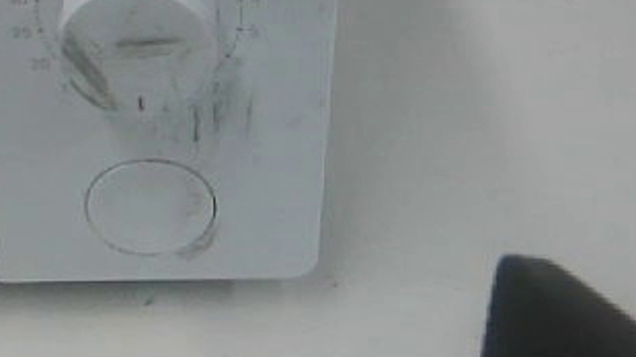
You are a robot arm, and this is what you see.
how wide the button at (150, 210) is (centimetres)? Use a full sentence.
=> The width across the button at (150, 210) works out to 3.5 cm.
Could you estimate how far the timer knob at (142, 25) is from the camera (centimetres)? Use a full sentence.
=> Looking through the camera, the timer knob at (142, 25) is about 22.6 cm away.
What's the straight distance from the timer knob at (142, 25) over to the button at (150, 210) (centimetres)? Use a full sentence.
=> The straight-line distance between the timer knob at (142, 25) and the button at (150, 210) is 7.2 cm.
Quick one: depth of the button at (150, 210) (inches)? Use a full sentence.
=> From the viewpoint of this photo, the button at (150, 210) is 11.0 in away.
